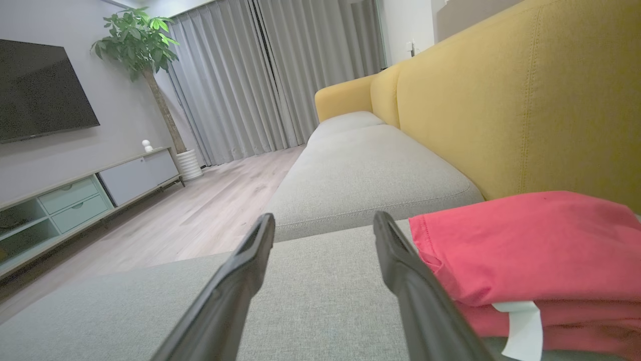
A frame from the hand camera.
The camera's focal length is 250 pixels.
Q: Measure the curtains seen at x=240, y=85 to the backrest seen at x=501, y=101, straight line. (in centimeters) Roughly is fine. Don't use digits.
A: three hundred sixty-one centimetres
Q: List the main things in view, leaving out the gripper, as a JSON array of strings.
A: ["sofa", "folded cloth", "curtains", "potted plant", "television", "TV cabinet", "small white ornament"]
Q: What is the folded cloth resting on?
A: The folded cloth is resting on the sofa seat.
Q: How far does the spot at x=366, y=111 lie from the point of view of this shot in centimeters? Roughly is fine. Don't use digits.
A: two hundred thirty-seven centimetres
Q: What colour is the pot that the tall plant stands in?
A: White
